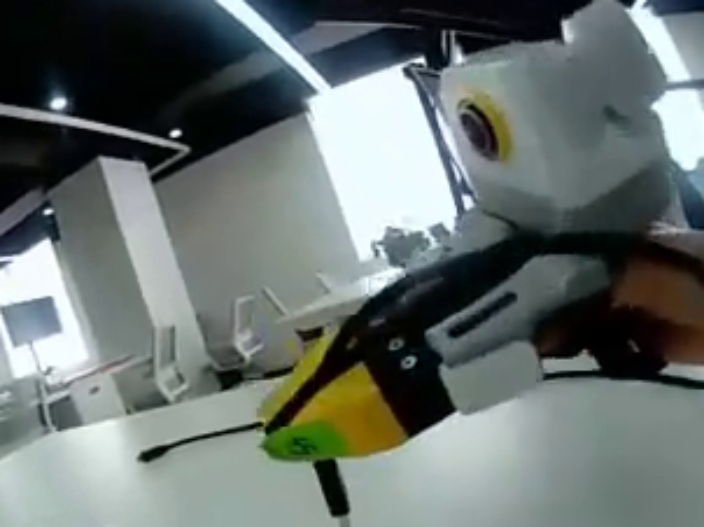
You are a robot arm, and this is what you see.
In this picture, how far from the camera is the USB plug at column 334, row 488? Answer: 19.4 cm
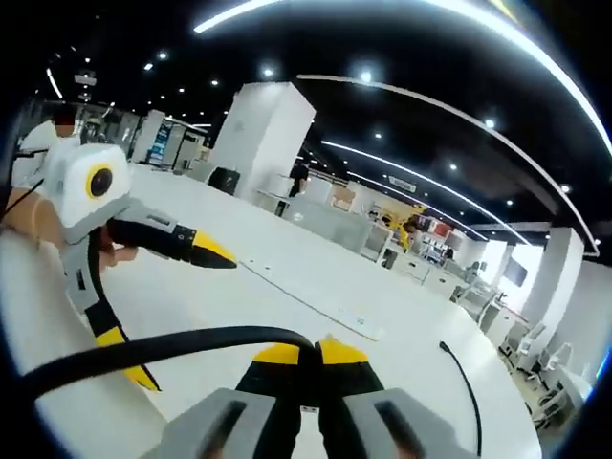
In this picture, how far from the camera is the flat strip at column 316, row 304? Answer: 33.2 cm
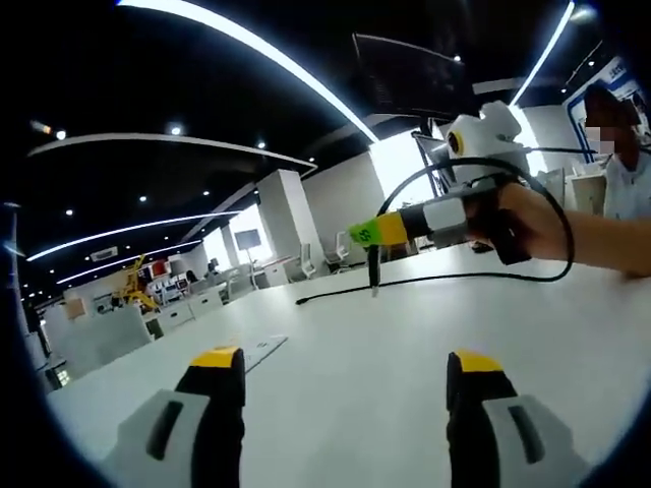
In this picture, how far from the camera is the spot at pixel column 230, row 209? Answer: 564.2 cm
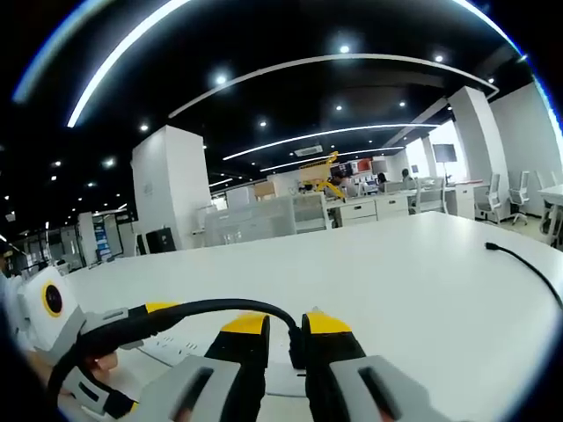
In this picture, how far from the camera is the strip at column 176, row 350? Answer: 15.3 cm
